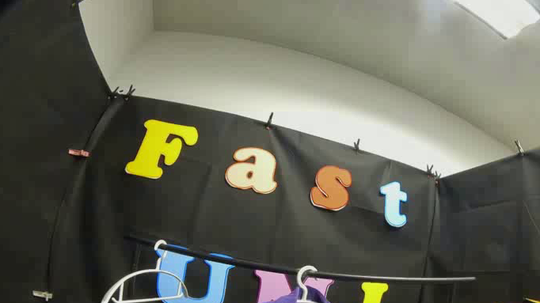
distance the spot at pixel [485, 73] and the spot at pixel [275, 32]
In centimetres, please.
about 200.4 cm
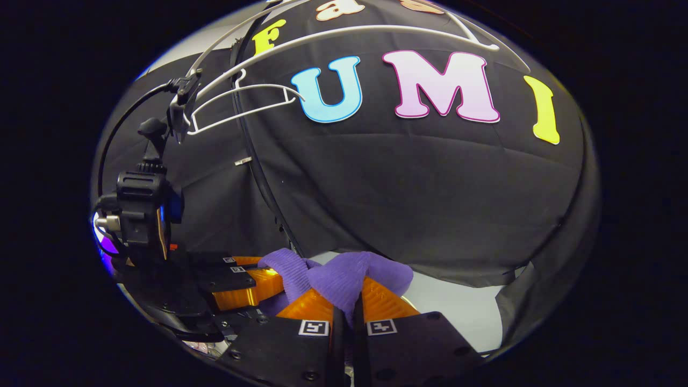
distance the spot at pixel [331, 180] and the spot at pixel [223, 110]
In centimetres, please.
about 81.7 cm
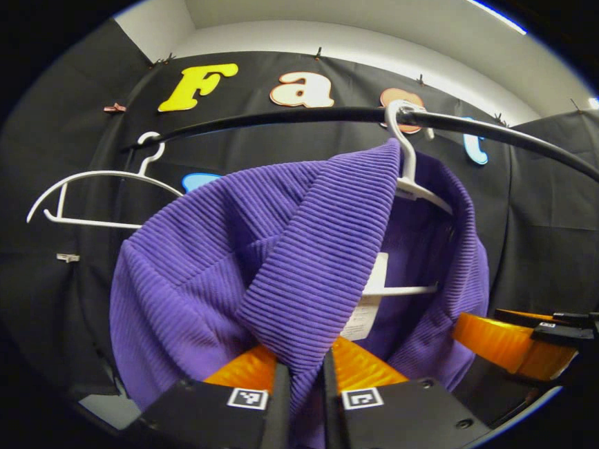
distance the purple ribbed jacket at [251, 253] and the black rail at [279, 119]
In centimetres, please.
about 16.1 cm
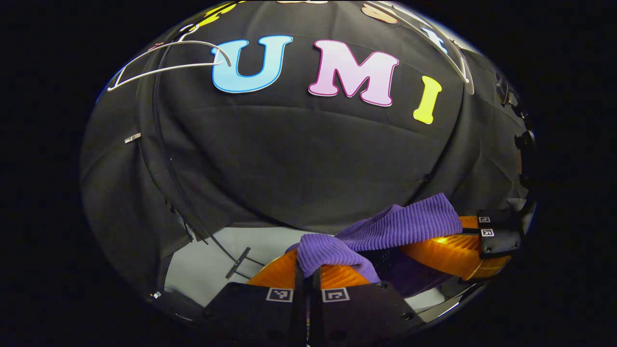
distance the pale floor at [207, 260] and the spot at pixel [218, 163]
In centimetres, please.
about 92.1 cm
